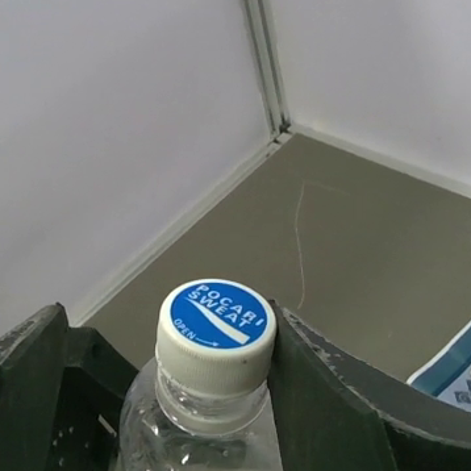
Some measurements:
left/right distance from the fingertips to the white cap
right by 1.3 centimetres

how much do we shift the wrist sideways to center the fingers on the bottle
right by 1.0 centimetres

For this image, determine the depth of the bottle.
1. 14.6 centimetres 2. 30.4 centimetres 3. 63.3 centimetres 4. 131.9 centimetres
1. 14.6 centimetres

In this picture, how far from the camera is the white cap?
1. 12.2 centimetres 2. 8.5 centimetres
1. 12.2 centimetres

